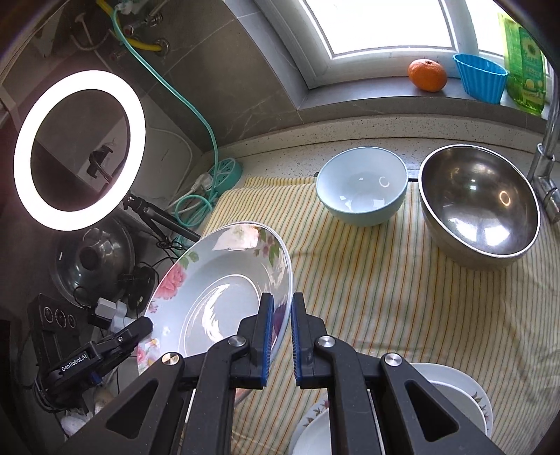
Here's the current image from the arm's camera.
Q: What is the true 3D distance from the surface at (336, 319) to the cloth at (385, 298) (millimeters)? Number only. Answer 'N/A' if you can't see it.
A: 57
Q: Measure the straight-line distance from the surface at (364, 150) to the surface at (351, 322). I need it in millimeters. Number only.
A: 207
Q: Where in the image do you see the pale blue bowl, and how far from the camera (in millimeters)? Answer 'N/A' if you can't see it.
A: (362, 186), 254 millimetres
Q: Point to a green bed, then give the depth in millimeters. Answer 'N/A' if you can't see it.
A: N/A
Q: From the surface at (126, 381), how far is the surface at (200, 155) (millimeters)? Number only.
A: 689
